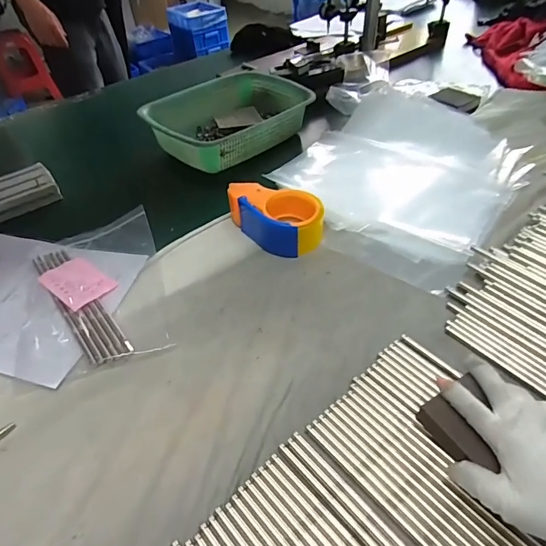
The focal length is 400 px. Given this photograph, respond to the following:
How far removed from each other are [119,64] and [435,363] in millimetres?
2142

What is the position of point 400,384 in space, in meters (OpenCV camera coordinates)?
(0.130, 0.114, 0.412)

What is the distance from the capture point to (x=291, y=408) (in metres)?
0.40

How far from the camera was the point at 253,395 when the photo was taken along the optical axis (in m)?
0.42

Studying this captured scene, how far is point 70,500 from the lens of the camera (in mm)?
363

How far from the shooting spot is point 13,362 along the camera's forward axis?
46.6cm

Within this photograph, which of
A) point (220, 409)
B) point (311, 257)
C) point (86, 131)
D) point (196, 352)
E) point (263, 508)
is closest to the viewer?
point (263, 508)

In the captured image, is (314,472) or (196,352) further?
(196,352)

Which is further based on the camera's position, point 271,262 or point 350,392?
point 271,262

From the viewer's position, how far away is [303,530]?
32.7 centimetres

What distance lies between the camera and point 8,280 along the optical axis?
584 millimetres

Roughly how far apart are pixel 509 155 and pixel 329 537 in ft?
2.25

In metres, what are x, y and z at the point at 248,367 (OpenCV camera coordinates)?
(-0.027, 0.103, 0.443)

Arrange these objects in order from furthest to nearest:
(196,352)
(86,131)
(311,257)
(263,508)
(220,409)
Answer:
(86,131) → (311,257) → (196,352) → (220,409) → (263,508)

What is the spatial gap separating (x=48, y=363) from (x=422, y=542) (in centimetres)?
41.4

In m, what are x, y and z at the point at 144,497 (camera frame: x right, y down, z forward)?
(-0.113, 0.198, 0.357)

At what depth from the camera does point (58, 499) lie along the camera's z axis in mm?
365

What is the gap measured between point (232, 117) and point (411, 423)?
69.7 cm

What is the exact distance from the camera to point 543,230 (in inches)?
20.77

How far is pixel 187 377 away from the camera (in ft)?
1.45

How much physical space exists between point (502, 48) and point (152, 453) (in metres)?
1.29

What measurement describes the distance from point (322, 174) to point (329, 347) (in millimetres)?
380

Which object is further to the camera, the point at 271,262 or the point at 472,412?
the point at 271,262
